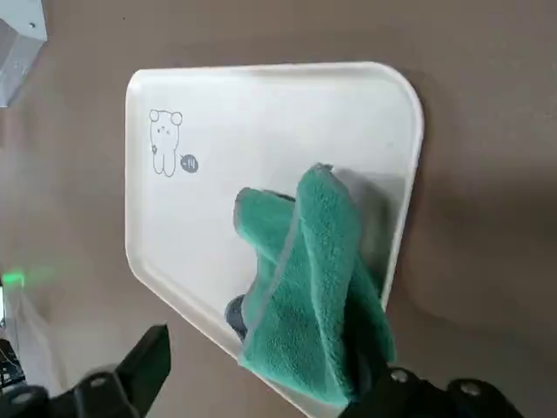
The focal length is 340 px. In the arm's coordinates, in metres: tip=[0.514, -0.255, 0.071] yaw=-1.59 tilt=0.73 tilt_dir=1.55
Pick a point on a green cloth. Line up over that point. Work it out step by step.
Green cloth: pixel (312, 272)
Where the gripper would land: (290, 314)
Error right in the picture: about 0.024 m
Error up in the picture: about 0.030 m
Picture right, in the arm's axes = (cos(yaw), sin(yaw)) = (cos(-1.59), sin(-1.59)) = (-0.019, -1.000)
Picture up, in the arm's axes = (-sin(yaw), cos(yaw)) = (1.000, -0.019)
Move = error right * picture right + error up * picture up = 0.024 * (-0.019, -1.000) + 0.030 * (1.000, -0.019) = (0.030, -0.025) m
Target = tip + move = (0.514, -0.255) + (0.030, -0.025) = (0.544, -0.280) m
Length of the move = sqrt(0.030^2 + (-0.025)^2) = 0.039 m
Lined up already (within 0.02 m)? 0.039 >= 0.02, so no
